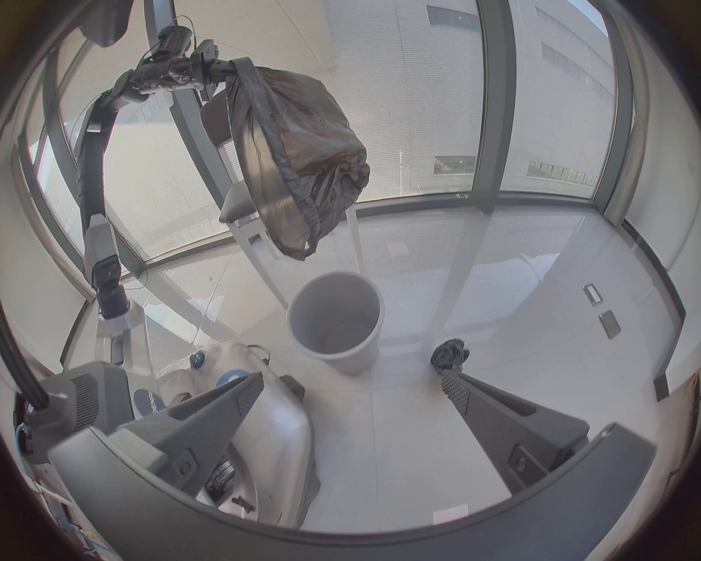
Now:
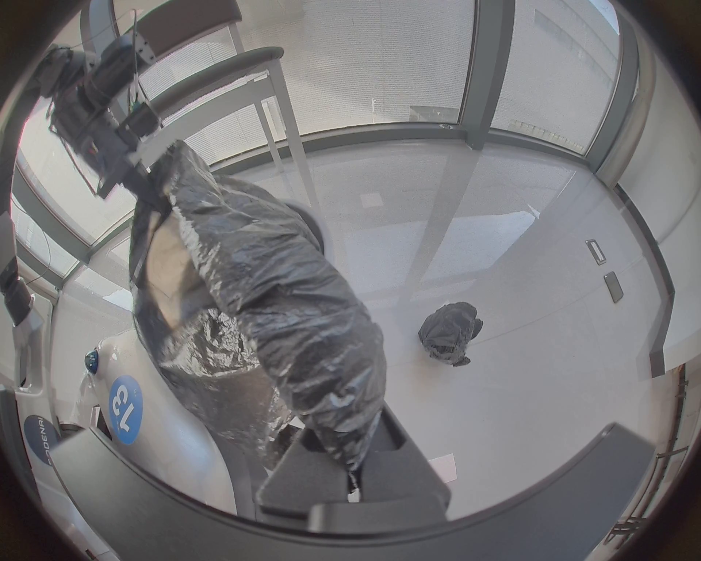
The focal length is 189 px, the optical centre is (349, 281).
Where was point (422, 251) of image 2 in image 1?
[437, 304]
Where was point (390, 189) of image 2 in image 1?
[416, 254]
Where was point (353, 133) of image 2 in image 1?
[388, 205]
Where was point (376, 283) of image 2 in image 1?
[403, 326]
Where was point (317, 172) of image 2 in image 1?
[360, 237]
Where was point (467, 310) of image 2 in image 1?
[458, 342]
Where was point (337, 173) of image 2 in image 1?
[376, 239]
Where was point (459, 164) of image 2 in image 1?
[471, 230]
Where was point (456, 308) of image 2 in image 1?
[452, 342]
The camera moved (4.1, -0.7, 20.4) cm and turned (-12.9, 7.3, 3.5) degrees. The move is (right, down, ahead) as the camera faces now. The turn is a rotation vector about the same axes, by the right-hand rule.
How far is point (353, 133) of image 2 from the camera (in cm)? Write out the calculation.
Same point in image 1: (388, 205)
Lens distortion: too large to triangulate
Estimated depth ≈ 70.2 cm
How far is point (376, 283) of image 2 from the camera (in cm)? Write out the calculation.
Same point in image 1: (403, 326)
Lens distortion: small
Without the rotation = (403, 326) rotated by (12.9, -7.3, -3.5) degrees = (378, 280)
Parallax in y = 280 - 283 = -3 px, too small to triangulate
Estimated depth ≈ 44.3 cm
